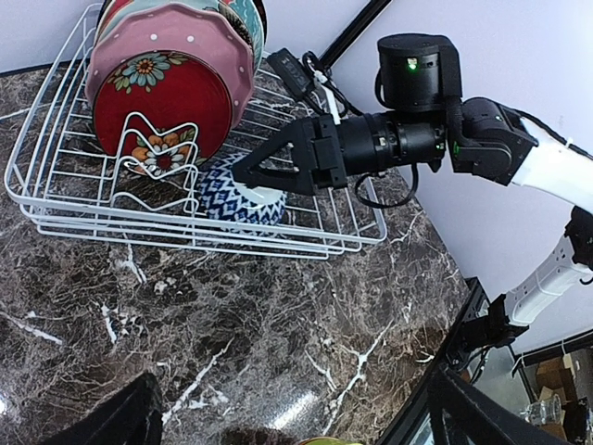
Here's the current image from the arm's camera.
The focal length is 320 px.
<question>Give an estimate of the distance between point x=456, y=355 and point x=26, y=158. Measure in cm. Just the number.</question>
<answer>76.1</answer>
<question>Which is further into the scene, point x=456, y=355 or point x=26, y=158?</question>
<answer>point x=456, y=355</answer>
<question>Of point x=80, y=239 and point x=288, y=361, which one is farther from the camera?</question>
<answer>point x=288, y=361</answer>
